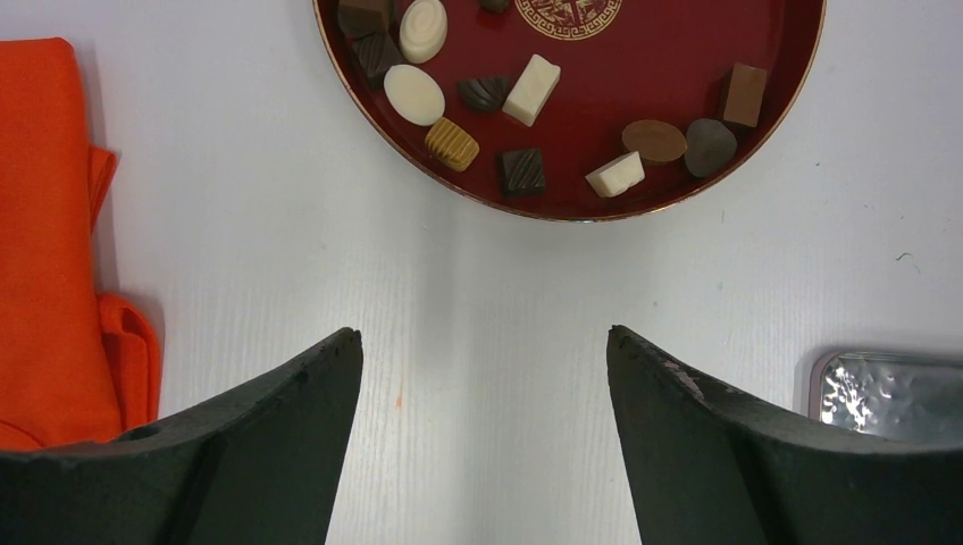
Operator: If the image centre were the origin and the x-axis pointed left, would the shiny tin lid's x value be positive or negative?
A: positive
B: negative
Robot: B: negative
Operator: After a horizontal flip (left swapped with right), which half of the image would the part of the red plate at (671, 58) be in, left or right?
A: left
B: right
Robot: A: left
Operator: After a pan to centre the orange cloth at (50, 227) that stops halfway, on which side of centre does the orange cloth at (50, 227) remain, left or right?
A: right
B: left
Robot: B: left
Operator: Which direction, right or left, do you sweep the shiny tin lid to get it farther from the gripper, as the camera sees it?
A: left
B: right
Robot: B: right
